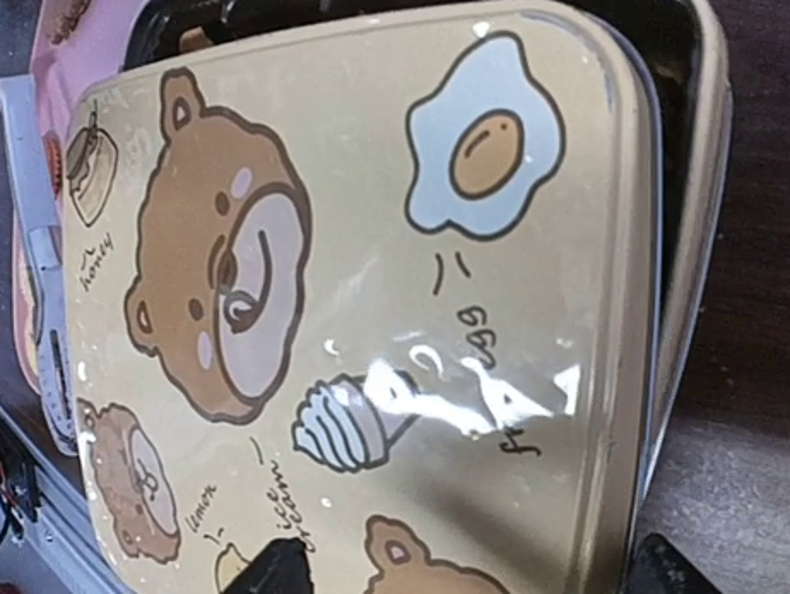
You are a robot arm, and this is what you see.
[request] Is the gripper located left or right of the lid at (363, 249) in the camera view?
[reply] right
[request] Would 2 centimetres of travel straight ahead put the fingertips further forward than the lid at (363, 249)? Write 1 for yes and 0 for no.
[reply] 0
